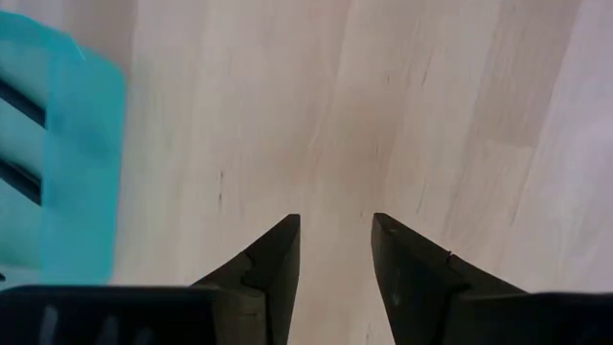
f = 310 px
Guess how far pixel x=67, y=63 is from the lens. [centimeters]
Approx. 15.9 cm.

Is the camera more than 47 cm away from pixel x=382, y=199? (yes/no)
No.

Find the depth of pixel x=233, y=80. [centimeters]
Approx. 20.7 cm.

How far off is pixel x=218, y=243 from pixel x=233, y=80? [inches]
Approx. 4.5 in.

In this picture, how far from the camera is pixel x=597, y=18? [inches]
Approx. 7.6 in.

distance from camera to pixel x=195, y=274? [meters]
Approx. 0.228 m.

